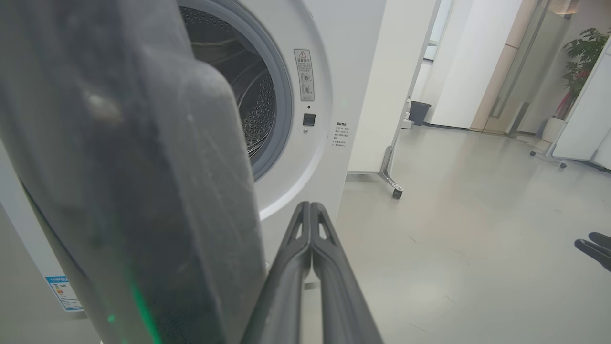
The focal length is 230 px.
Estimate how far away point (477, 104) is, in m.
2.756
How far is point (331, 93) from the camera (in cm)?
39.3
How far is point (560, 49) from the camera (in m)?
2.525
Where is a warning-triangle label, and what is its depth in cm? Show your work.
Pixel: (304, 73)
Edges: (301, 49), (309, 100)
Apparent size = √((309 − 301)² + (100 − 49)²) = 52 px
Actual size ≈ 7.8 cm
Distance from the camera = focal length × actual size ÷ apparent size = 230 × 7.8 ÷ 52 = 34.5 cm
